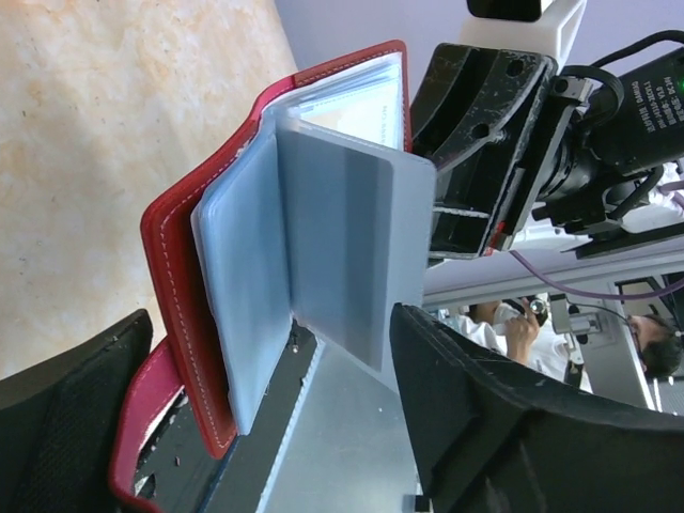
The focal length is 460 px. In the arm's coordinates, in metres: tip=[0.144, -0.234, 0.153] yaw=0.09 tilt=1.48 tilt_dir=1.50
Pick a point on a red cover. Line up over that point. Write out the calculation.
Red cover: pixel (189, 346)
Spot straight below the gripper: (5, 373)
Gap right in the image ~ -0.028 m (as if seen from straight overhead; perspective puts the point's pixel right of the landing spot)
Gap up in the image ~ -0.017 m (as if seen from straight overhead; perspective puts the point's pixel above the landing spot)
Image right, in the arm's axes = (cos(yaw), sin(yaw)) = (cos(0.09), sin(0.09)) = (0.996, 0.090)
Image up, in the arm's axes = (-sin(yaw), cos(yaw)) = (-0.090, 0.996)
Move = gap right * image right + gap up * image up = -0.028 * (0.996, 0.090) + (-0.017) * (-0.090, 0.996) = (-0.026, -0.019) m
Target = tip + move = (0.144, -0.234) + (-0.026, -0.019) = (0.118, -0.253) m
Distance to move = sqrt((-0.026)**2 + (-0.019)**2) = 0.032 m
Lined up already (within 0.02 m)? 0.032 >= 0.02, so no
